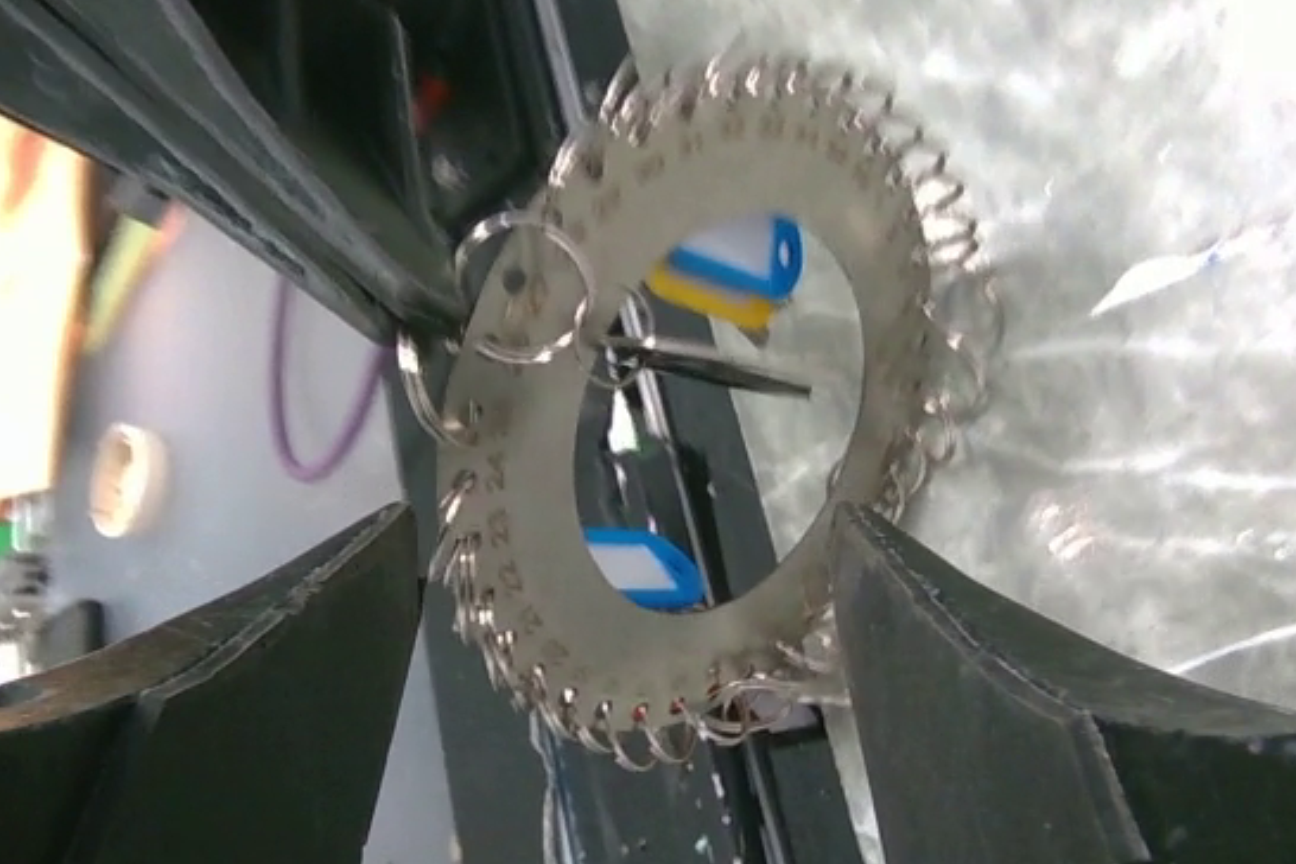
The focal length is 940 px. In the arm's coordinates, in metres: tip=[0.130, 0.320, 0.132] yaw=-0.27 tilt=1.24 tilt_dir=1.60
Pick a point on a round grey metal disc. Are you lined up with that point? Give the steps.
Round grey metal disc: pixel (782, 153)
Going straight down, the gripper lands at: (937, 571)
Error right in the picture ≈ 0.012 m, ignoring height (the point only appears left of the landing spot because of the viewpoint)
Error up in the picture ≈ 0.075 m
Picture right, in the arm's axes = (cos(yaw), sin(yaw)) = (cos(-0.27), sin(-0.27)) = (0.964, -0.267)
Picture up, in the arm's axes = (-sin(yaw), cos(yaw)) = (0.267, 0.964)
Move = error right * picture right + error up * picture up = 0.012 * (0.964, -0.267) + 0.075 * (0.267, 0.964) = (0.032, 0.069) m
Target = tip + move = (0.130, 0.320) + (0.032, 0.069) = (0.162, 0.389) m
Distance to move = sqrt(0.032^2 + 0.069^2) = 0.076 m
Lined up (within 0.02 m)? 0.076 >= 0.02, so no
